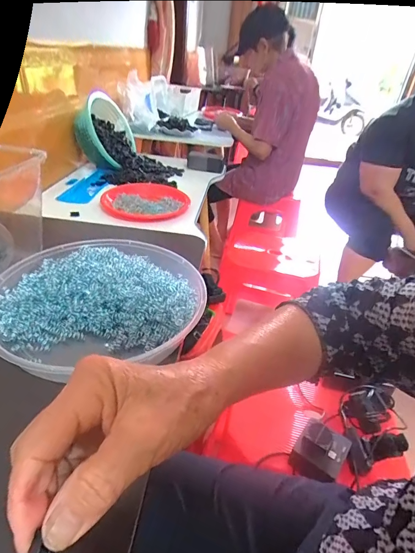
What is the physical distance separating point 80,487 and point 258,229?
197.8 centimetres

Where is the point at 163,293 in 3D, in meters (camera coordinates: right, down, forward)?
(-0.051, 0.019, 0.391)

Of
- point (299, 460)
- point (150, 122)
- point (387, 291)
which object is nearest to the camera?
point (387, 291)

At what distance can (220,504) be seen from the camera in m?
0.41

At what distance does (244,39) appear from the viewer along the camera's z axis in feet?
5.20

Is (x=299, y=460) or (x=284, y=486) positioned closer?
(x=284, y=486)

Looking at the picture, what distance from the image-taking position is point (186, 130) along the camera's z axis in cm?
144.6

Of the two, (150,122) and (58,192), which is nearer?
(58,192)

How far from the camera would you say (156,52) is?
6.442 feet

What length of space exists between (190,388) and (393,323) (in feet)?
0.55

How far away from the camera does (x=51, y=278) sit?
0.40 meters

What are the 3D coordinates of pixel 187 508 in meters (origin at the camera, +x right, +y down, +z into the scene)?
(-0.024, 0.283, 0.414)

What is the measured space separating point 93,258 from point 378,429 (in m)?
0.55

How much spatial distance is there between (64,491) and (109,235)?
50.1 cm

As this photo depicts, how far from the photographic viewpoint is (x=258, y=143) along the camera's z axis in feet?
4.82

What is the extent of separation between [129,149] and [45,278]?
0.96m

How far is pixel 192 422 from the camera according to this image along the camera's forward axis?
0.18 metres

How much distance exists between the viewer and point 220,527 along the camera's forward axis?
402mm

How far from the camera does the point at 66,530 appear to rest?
0.15m

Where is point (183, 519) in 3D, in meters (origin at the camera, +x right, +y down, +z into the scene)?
(-0.030, 0.293, 0.410)

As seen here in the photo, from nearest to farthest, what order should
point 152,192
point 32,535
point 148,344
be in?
point 32,535
point 148,344
point 152,192

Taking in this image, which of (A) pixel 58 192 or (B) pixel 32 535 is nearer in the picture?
(B) pixel 32 535

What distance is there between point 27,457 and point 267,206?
5.251ft
